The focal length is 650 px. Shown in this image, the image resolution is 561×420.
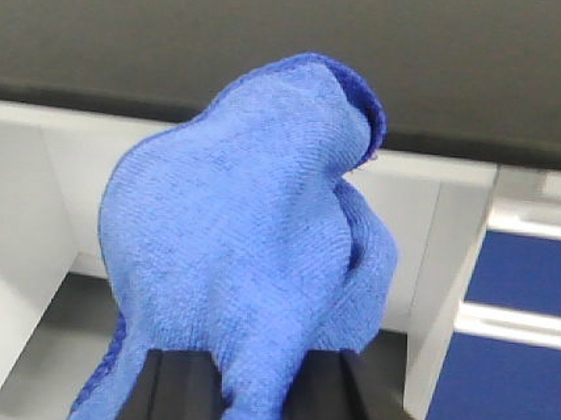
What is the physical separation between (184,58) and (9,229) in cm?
62.6

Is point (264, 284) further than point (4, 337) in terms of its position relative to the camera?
No

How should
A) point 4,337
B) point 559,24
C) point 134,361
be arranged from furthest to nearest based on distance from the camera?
point 4,337, point 559,24, point 134,361

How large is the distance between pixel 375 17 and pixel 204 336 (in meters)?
0.577

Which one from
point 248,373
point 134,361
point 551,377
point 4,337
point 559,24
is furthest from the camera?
point 4,337

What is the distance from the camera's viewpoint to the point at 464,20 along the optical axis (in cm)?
64.9

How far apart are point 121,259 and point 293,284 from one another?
3.9 centimetres

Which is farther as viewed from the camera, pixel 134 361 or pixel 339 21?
pixel 339 21

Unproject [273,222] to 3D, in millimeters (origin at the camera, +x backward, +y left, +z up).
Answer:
(-138, 1, -3)

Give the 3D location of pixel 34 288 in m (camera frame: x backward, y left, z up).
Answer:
(-1.192, 0.457, -0.146)

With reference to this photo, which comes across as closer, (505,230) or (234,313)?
(234,313)

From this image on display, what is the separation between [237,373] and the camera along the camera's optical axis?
0.380 ft

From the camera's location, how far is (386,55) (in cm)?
60.1

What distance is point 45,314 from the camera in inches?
53.32

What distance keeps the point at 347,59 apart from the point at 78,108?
24.4cm

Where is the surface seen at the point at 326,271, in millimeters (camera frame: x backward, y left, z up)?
(-140, -10, -13)

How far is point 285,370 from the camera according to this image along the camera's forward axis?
0.387ft

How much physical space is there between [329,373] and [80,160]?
1.115m

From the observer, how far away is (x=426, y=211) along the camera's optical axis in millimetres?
1067

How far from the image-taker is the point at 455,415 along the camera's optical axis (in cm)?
80.5

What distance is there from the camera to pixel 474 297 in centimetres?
66.5

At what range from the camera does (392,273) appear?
0.541ft

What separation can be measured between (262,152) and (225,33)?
50.9cm
